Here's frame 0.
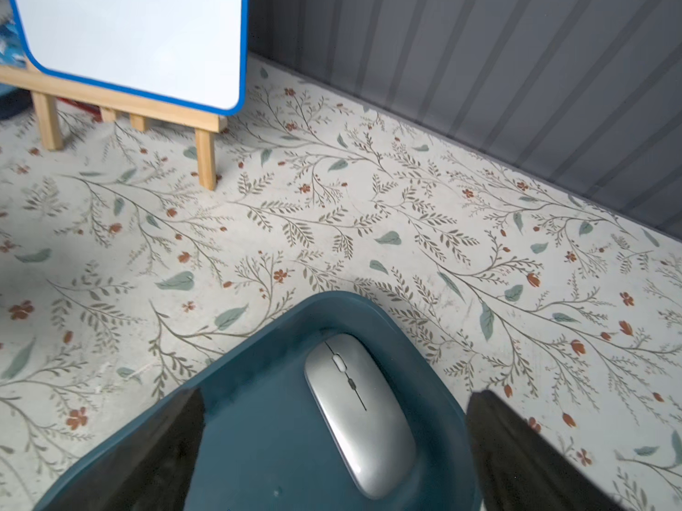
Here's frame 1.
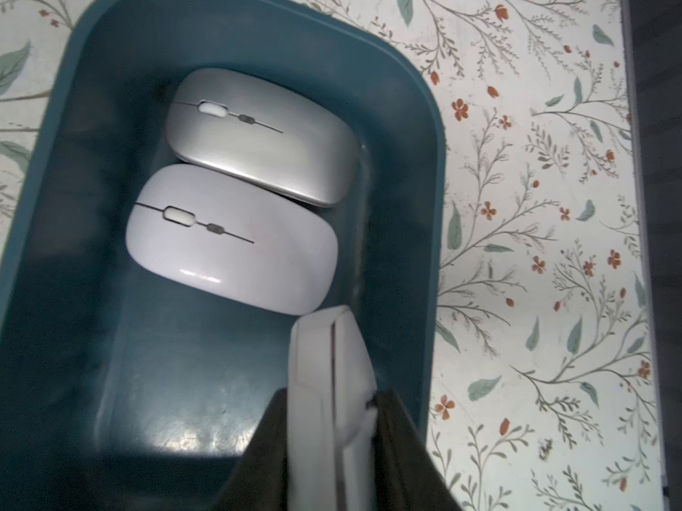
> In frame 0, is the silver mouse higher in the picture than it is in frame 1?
no
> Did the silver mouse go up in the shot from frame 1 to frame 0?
no
